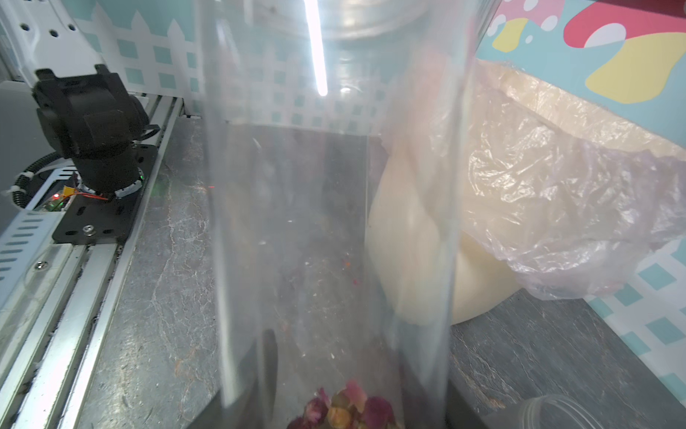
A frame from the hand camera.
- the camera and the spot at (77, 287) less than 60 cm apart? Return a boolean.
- true
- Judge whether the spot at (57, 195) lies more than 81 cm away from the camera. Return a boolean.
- false
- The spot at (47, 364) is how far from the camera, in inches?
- 8.7 in.
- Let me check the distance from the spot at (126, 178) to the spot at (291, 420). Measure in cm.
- I get 40.9 cm.
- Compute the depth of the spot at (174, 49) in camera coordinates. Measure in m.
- It's about 0.515 m away.
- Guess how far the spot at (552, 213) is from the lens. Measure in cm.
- I'd say 14.7 cm.
